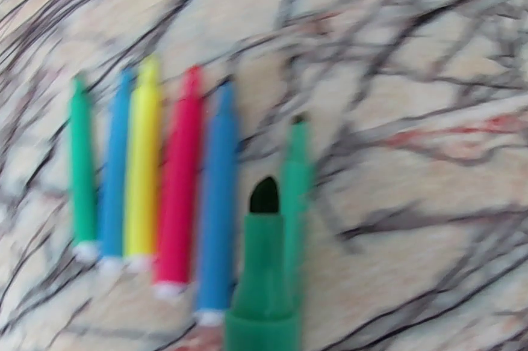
To grasp the blue pen at (x=220, y=180), the gripper must open about 0.6 inches.
To grasp the pink pen at (x=182, y=152), the gripper must open about 0.6 inches.
In the depth comparison of the blue pen at (x=220, y=180) and the green pen at (x=262, y=317), the closer one is the green pen.
